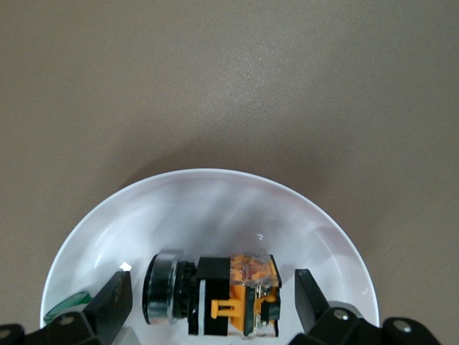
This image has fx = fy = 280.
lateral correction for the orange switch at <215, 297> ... 3 millimeters to the right
